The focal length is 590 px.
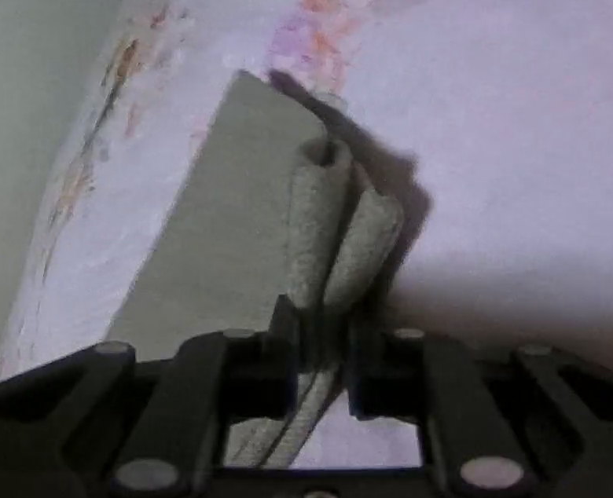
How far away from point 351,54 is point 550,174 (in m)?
0.103

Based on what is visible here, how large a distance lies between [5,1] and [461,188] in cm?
183.1

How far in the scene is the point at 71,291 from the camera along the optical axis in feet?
1.778

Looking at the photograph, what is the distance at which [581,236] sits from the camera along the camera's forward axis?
10.8cm

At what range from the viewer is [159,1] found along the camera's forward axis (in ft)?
2.140

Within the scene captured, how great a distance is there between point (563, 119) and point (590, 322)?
45 mm

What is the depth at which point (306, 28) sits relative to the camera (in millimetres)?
238

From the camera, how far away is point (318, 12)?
0.770 feet

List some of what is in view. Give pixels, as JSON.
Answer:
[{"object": "pants", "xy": [227, 186]}]

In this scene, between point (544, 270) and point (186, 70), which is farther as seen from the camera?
point (186, 70)

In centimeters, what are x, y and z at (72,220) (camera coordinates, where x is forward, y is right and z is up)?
(66.5, -27.9, 2.9)

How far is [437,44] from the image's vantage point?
16.0 cm

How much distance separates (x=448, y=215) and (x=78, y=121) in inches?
40.45

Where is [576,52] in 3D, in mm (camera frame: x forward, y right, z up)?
(116, 61, 43)

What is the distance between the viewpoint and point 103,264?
425 millimetres

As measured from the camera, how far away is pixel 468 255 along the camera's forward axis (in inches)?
5.22

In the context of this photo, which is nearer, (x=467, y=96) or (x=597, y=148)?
(x=597, y=148)

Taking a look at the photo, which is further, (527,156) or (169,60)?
(169,60)
